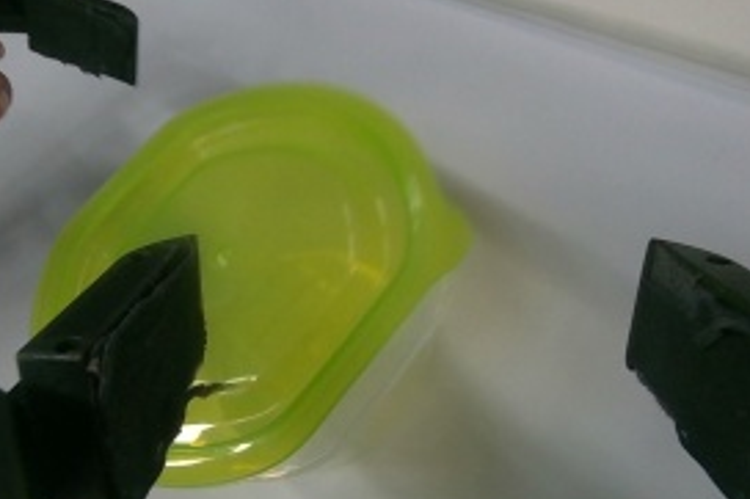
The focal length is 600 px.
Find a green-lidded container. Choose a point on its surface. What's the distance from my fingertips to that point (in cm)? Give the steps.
Where the fingertips would meet: at (404, 282), depth ≈ 11.2 cm
Green-lidded container: at (282, 172), depth ≈ 15.4 cm
Ahead = object depth - fingertip depth = 15.4 - 11.2 = 4.2 cm
Right of the fingertips ≈ -2.8 cm
Down from the fingertips ≈ -2.6 cm
Straight-line distance = √(ahead² + right² + down²) = √(4.2² + (-2.8)² + (-2.6)²) = 5.7 cm
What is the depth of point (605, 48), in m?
0.21
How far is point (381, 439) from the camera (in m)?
0.17
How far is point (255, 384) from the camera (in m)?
0.13
